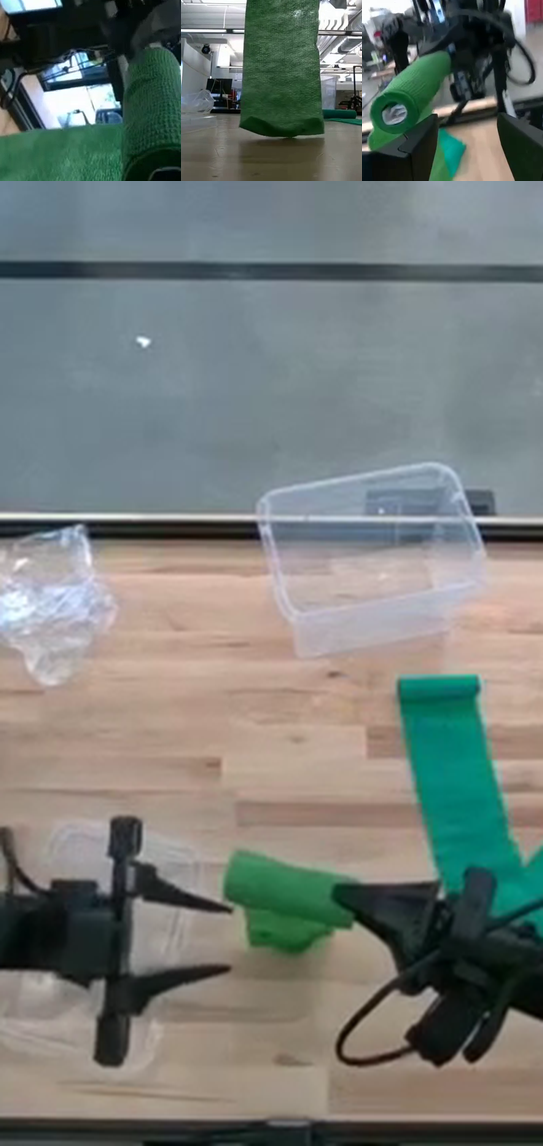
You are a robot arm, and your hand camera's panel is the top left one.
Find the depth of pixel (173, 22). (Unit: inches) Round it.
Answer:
8 inches
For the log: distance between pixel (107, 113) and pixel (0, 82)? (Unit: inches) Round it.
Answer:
113 inches
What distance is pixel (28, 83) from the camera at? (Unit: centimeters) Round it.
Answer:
80 centimeters
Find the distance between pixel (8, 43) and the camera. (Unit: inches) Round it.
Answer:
25 inches
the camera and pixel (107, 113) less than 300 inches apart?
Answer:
yes
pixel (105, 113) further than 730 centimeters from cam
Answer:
no
